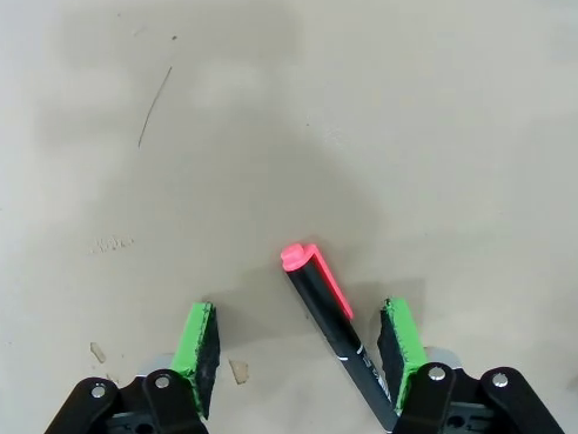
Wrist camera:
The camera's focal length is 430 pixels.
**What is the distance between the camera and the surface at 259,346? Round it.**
around 0.16 m

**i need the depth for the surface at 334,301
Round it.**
around 0.15 m

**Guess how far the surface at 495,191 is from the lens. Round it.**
around 0.15 m

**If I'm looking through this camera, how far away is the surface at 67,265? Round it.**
around 0.15 m

